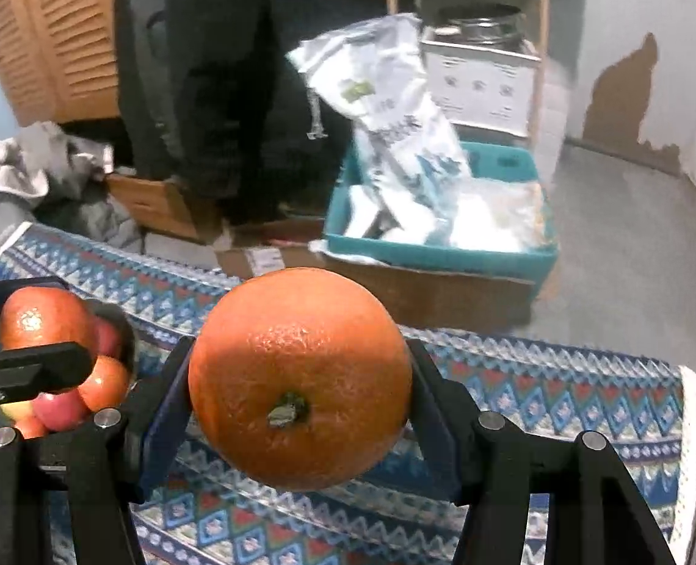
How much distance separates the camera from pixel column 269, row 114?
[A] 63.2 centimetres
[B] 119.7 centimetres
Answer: A
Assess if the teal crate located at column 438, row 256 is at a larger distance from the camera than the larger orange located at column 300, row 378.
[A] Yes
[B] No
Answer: A
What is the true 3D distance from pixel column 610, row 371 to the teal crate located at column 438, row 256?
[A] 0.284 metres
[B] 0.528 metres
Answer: A
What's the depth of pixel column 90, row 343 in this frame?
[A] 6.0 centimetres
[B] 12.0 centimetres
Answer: B
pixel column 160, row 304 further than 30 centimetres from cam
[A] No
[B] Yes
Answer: B
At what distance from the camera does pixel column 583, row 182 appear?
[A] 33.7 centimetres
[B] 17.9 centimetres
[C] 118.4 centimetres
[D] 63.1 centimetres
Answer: C
